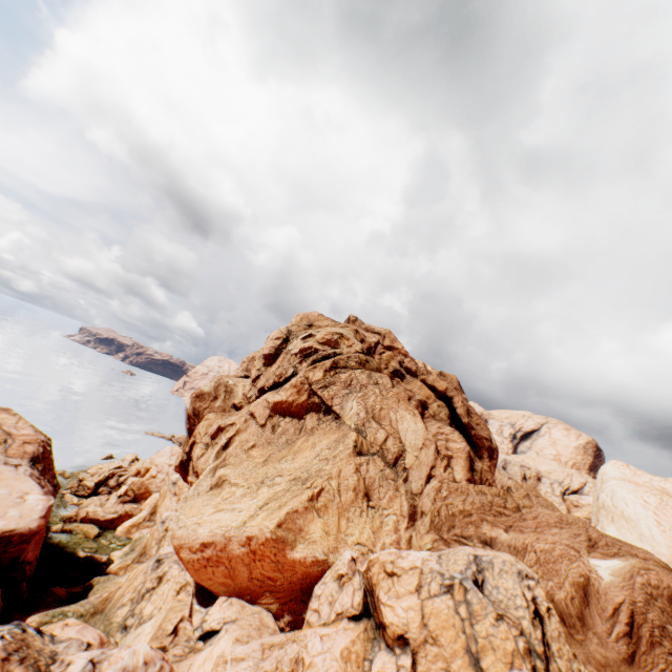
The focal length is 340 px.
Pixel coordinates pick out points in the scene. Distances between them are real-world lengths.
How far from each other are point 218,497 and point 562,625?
22.2m

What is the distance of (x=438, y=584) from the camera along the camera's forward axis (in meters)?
18.5

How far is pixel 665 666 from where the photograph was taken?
1587 cm

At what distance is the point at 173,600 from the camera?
23.0 metres

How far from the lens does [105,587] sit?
27.8 m

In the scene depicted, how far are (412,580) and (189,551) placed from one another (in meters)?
14.3

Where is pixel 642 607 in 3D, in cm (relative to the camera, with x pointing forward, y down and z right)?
(1708, 1380, 1556)

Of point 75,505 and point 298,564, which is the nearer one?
point 298,564

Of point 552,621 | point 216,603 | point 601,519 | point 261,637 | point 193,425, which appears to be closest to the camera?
point 552,621

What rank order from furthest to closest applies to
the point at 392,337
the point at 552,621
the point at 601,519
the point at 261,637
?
the point at 392,337, the point at 601,519, the point at 261,637, the point at 552,621

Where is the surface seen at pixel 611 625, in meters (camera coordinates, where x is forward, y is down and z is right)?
(17.06, 14.69, 14.00)

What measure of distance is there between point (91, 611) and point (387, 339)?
34.8 m

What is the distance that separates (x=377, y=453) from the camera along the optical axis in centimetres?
2839

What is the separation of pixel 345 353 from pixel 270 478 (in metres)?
14.2

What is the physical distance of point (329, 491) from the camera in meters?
24.8

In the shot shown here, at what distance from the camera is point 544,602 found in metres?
18.2

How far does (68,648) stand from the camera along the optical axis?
502 inches

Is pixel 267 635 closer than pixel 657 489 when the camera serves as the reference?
Yes

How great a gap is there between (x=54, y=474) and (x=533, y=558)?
1602 inches

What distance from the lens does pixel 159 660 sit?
13711 mm

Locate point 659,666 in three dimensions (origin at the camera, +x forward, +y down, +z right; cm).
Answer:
(1588, 1560, 1530)

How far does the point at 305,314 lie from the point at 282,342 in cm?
575
